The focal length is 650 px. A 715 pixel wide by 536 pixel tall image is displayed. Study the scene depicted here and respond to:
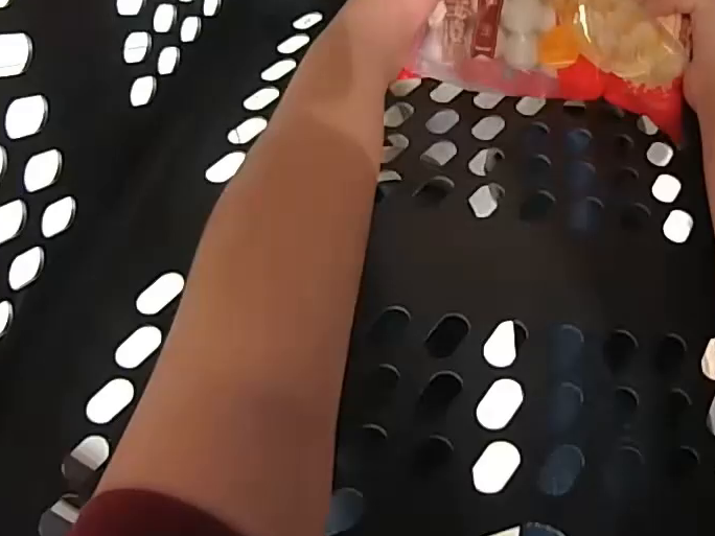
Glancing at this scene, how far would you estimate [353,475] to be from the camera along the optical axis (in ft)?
0.879

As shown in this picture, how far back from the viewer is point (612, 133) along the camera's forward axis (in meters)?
0.399

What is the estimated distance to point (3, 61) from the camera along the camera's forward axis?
0.210 m

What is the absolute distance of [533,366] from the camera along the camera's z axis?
0.301m

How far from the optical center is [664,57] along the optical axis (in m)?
0.359

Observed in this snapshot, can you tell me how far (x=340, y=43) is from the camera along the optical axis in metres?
0.304

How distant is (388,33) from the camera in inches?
12.49

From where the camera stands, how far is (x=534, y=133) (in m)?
0.398
